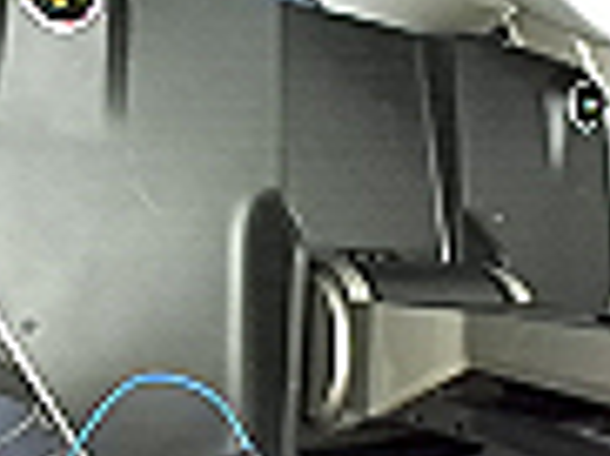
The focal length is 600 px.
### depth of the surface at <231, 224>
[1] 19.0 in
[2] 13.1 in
1

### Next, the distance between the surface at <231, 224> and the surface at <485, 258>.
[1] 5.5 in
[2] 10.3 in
2

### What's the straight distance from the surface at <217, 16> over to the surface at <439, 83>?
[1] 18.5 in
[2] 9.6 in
2

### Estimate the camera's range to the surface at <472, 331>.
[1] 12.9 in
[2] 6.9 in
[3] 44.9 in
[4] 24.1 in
1

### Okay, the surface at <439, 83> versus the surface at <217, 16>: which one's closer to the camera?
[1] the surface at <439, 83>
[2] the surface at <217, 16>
2

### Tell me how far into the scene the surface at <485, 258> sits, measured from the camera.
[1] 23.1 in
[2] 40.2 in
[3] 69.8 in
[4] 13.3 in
1

